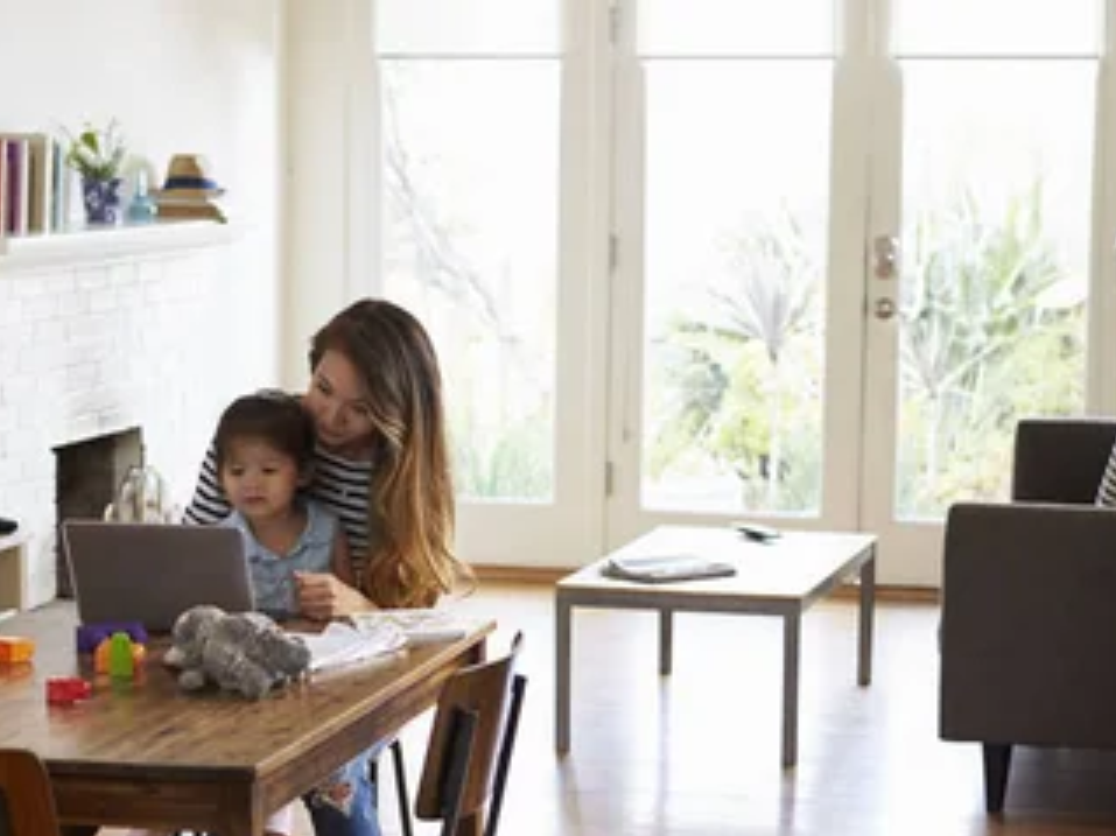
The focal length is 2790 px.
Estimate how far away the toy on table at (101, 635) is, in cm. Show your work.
Edge pixels: (75, 642), (147, 634)
Real size ≈ 11.1 cm
Size in the image = √((147 - 75)² + (642 - 634)²) = 72 px
Depth = focal length × real size / size in the image = 2790 × 11.1 / 72 = 430.1 cm
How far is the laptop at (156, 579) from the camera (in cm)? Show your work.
Edge pixels: (68, 577), (250, 583)
Real size ≈ 28.5 cm
Size in the image = √((250 - 68)² + (583 - 577)²) = 182 px
Depth = focal length × real size / size in the image = 2790 × 28.5 / 182 = 436.9 cm
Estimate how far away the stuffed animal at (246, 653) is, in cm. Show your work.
Edge pixels: (170, 642), (311, 665)
Real size ≈ 20.2 cm
Size in the image = √((311 - 170)² + (665 - 642)²) = 143 px
Depth = focal length × real size / size in the image = 2790 × 20.2 / 143 = 394.1 cm
